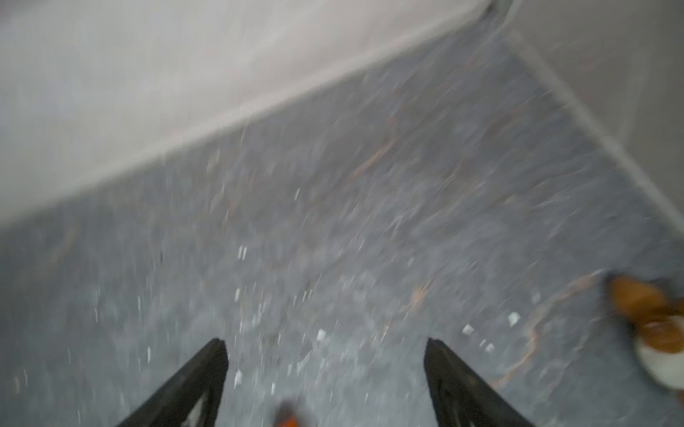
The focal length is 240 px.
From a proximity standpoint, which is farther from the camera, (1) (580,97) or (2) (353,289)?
(1) (580,97)

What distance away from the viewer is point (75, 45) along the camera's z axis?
29.0 centimetres

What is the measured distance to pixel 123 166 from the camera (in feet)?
1.448

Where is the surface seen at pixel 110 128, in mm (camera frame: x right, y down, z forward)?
(-354, -128, 383)

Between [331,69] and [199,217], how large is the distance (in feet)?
1.067

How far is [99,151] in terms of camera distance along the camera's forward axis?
0.408 m

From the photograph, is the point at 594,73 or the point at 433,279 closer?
the point at 433,279

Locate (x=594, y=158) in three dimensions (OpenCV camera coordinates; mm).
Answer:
(330, -65, 301)

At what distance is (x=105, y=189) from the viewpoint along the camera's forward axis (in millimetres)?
443

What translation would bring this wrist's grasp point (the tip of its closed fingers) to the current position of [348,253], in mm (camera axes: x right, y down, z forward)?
(21, -1, 223)

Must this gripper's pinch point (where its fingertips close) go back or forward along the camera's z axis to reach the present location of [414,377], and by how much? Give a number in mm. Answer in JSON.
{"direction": "forward", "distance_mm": 164}

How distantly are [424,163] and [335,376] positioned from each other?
0.280 metres

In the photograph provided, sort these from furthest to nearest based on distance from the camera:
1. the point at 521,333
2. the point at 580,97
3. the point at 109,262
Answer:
the point at 109,262, the point at 580,97, the point at 521,333

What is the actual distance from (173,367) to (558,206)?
518 mm

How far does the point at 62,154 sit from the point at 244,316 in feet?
1.309

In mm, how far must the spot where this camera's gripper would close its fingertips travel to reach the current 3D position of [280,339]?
233

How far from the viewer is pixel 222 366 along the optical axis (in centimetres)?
8.1

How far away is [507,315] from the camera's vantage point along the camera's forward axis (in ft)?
0.857

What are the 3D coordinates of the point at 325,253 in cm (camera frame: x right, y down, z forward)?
(-0.9, 4.9, 32.4)

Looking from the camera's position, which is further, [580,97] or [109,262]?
[109,262]

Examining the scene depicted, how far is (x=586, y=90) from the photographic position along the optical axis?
0.320 m

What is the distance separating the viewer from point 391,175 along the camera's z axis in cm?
34.5

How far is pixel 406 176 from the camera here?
0.340 m

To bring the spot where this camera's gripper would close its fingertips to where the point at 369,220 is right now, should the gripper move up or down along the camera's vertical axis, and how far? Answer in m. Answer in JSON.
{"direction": "up", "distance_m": 0.042}

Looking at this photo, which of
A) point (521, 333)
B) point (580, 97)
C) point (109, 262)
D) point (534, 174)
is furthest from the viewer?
point (109, 262)

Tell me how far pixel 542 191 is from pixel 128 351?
1.906 feet

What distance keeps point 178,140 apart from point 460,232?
1.587 ft
